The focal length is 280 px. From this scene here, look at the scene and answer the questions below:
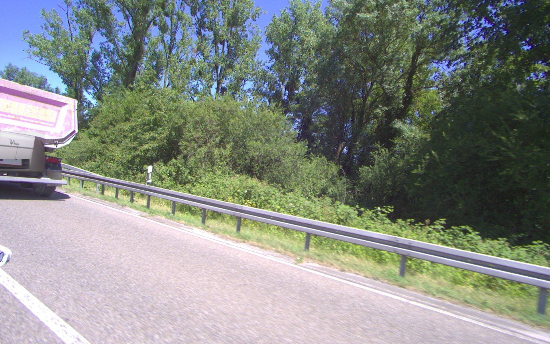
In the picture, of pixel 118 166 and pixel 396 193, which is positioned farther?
pixel 396 193

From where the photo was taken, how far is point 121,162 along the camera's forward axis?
16.3 metres

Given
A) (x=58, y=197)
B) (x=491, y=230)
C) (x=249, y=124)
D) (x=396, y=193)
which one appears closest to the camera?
(x=58, y=197)

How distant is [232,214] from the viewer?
746cm

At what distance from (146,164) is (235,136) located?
504 cm

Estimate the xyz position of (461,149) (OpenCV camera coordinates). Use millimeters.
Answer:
(7320, -1150, 11164)

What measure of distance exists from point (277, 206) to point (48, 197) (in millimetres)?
6910

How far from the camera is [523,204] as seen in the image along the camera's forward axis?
11.2 metres

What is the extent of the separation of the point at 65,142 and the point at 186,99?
8.89m

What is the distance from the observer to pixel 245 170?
17316 millimetres

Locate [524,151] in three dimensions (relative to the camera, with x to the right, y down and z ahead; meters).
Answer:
(7.89, -0.87, 9.01)

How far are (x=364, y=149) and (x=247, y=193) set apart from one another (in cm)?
1936

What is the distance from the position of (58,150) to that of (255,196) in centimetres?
620

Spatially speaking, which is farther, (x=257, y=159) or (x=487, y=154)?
(x=257, y=159)

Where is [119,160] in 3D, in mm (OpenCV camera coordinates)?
(-9099, -1083, 16367)

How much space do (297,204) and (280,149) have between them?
5.24m

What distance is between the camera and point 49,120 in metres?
7.32

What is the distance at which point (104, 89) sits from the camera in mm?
34826

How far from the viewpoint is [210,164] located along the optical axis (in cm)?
1427

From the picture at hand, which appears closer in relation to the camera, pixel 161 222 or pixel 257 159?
pixel 161 222

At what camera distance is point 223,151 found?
14448mm

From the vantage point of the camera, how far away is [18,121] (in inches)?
266

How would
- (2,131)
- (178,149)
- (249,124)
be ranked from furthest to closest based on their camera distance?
(249,124) → (178,149) → (2,131)
